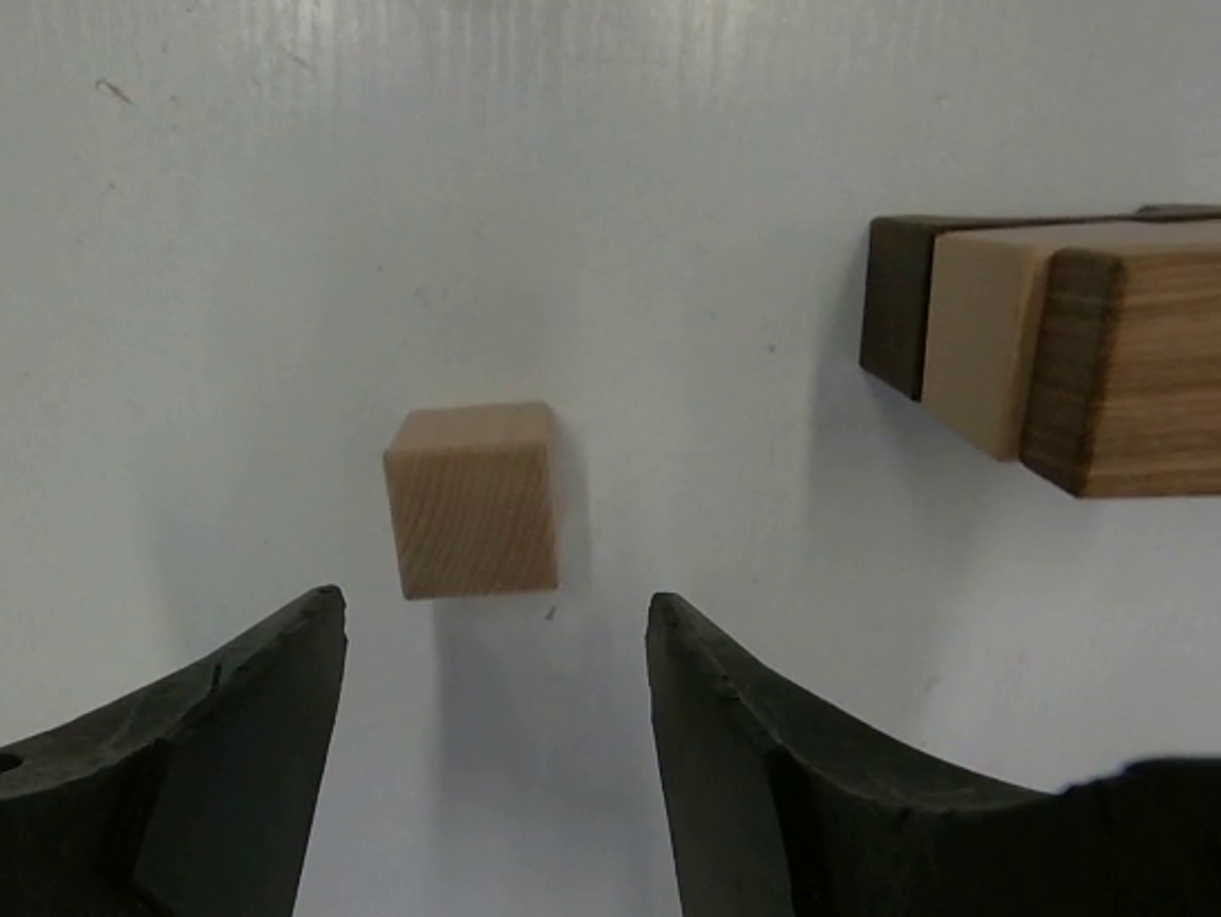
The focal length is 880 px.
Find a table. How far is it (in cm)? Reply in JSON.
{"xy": [126, 260], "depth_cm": 17.5}
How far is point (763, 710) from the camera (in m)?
0.092
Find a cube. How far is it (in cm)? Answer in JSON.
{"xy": [472, 499], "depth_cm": 16.0}
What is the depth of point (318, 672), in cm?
13.4
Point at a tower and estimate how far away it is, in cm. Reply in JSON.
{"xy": [1043, 352], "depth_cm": 11.4}
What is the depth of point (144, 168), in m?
0.169
